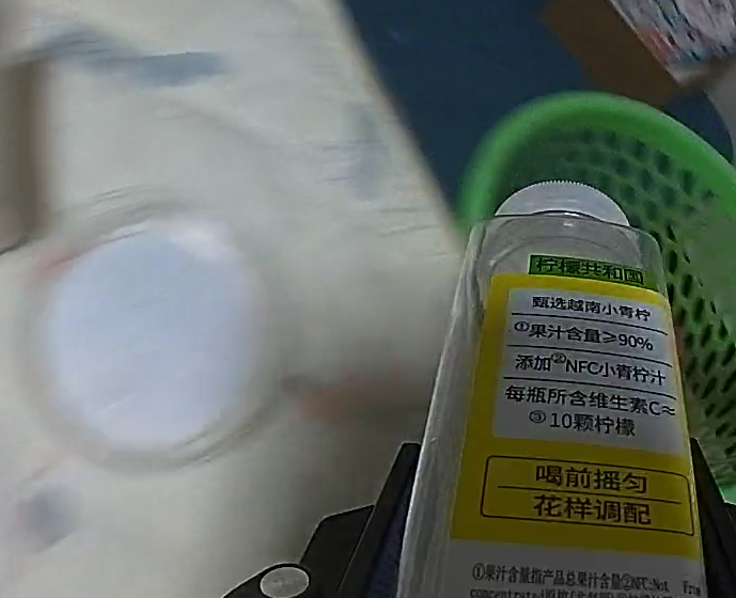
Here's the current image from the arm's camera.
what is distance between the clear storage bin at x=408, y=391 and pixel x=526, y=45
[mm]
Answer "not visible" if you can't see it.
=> not visible
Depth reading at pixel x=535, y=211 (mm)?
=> 140 millimetres
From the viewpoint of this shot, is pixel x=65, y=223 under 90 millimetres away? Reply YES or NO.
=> NO
